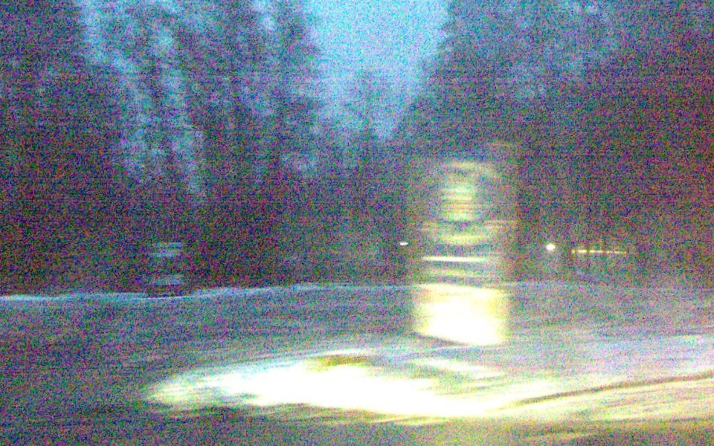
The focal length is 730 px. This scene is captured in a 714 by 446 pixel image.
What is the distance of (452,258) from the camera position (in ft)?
28.3

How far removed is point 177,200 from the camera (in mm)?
45054

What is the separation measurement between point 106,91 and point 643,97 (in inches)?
1186

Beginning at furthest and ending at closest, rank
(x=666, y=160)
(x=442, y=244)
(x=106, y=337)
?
(x=666, y=160)
(x=106, y=337)
(x=442, y=244)

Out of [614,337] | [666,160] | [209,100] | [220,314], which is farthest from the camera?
[209,100]

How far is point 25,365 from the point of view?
1011 centimetres

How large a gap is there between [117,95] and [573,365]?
3950cm

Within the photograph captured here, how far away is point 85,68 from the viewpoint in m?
44.0

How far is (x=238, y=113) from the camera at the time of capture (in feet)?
131

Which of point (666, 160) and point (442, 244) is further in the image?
point (666, 160)

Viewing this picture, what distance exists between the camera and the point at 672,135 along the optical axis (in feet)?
111

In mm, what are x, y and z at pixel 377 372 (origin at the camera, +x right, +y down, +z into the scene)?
(239, 1568, 7995)

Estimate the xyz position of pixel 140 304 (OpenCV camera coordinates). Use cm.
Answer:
(-863, 317, 3039)

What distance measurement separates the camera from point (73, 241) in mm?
37624

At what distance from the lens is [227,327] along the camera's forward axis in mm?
14321

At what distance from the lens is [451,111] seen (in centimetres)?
5352

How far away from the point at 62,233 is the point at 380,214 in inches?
863

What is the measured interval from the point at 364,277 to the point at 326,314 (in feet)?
65.0

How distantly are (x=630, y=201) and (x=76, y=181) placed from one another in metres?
38.0

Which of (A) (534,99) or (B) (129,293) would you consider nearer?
(B) (129,293)

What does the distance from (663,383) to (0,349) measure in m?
9.33

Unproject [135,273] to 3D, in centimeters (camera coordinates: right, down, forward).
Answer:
(-883, 201, 3055)

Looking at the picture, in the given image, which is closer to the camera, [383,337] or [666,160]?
[383,337]
